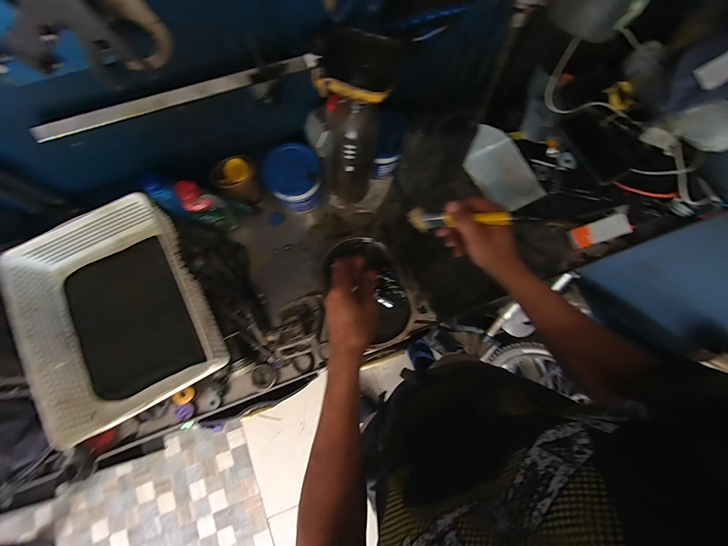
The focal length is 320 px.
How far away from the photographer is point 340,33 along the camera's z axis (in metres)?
0.393

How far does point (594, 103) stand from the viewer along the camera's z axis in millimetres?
653

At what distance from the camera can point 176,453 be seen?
52.09 inches

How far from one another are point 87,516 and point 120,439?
114.4 centimetres

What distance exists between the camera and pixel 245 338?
22.92 inches

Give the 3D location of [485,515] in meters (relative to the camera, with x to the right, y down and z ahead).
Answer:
(0.088, 0.176, 0.229)

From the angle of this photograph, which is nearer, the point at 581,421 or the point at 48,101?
the point at 581,421

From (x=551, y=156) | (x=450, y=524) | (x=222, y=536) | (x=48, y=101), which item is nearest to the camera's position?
(x=450, y=524)

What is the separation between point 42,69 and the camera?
34.4 centimetres

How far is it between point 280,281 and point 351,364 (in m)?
0.300

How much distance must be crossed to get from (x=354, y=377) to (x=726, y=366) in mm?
862

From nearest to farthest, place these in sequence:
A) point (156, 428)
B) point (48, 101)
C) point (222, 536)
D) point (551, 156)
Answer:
point (48, 101) < point (156, 428) < point (551, 156) < point (222, 536)

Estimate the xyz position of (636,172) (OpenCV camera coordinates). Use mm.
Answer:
(531, -195, 614)

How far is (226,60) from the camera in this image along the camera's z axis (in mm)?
417

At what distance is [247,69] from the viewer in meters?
0.429

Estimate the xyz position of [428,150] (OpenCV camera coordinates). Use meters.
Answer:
(0.113, -0.212, 0.548)

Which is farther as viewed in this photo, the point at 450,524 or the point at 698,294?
the point at 698,294

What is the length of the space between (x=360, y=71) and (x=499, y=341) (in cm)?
105.6

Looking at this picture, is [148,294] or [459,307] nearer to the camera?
[148,294]

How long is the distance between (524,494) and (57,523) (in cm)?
183.4

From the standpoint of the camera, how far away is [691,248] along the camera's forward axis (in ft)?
2.293

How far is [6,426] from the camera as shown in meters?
0.513

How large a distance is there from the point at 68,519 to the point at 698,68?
2291mm
